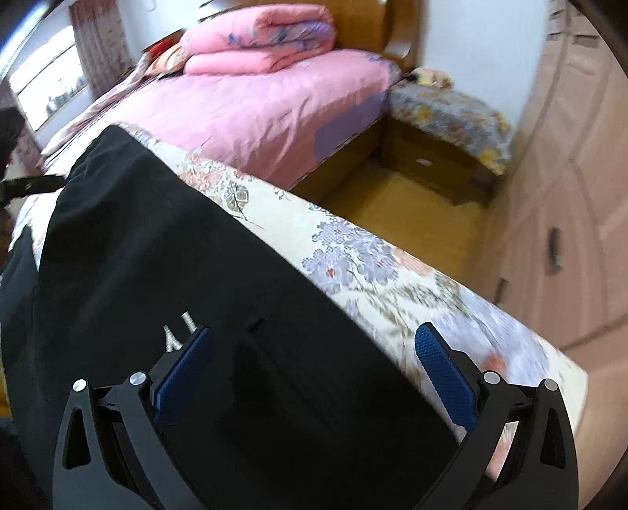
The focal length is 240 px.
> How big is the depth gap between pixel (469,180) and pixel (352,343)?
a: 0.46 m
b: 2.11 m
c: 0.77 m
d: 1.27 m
c
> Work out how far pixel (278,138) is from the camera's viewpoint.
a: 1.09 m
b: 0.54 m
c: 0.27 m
b
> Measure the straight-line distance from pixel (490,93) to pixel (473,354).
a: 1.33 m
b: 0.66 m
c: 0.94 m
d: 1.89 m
a
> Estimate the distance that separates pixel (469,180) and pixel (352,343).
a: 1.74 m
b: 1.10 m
b
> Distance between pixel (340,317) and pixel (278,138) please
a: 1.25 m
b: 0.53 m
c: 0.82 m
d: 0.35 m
b
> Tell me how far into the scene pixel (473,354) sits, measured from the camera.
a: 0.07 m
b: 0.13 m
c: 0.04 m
b
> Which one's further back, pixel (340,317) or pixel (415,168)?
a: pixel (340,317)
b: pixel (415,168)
b
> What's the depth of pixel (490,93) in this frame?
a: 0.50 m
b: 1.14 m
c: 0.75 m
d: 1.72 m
c
